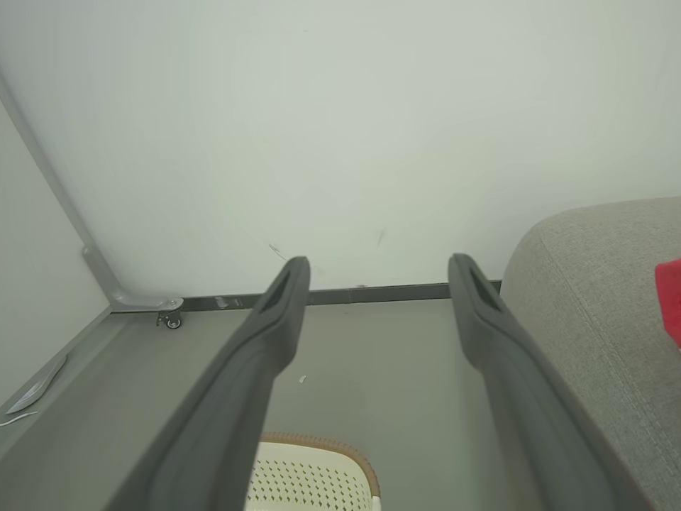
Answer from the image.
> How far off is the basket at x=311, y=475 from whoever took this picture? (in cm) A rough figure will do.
47 cm
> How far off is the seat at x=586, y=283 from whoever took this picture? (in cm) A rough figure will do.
33 cm
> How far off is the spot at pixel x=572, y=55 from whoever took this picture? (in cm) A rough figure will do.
52 cm
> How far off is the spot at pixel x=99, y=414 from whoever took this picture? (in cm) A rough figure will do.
74 cm
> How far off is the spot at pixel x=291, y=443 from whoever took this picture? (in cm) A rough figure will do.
45 cm
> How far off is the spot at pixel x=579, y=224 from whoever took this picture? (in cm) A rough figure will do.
40 cm
